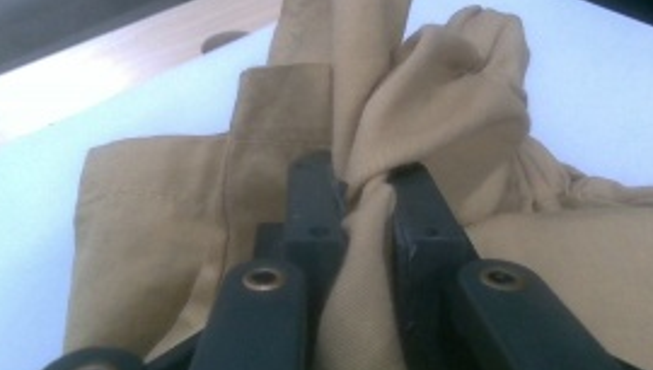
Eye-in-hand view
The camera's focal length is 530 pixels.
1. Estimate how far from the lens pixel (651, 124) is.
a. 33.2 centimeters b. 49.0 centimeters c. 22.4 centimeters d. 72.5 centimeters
a
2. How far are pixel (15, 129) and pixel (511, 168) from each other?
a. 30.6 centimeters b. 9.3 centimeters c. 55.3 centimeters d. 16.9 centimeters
a
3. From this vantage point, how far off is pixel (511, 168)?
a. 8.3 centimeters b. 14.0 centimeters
b
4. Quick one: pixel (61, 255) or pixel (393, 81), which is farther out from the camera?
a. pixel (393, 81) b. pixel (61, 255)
b
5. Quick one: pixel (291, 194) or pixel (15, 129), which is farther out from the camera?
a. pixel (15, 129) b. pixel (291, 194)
a
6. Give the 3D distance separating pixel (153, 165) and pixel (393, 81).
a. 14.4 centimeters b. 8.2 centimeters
b
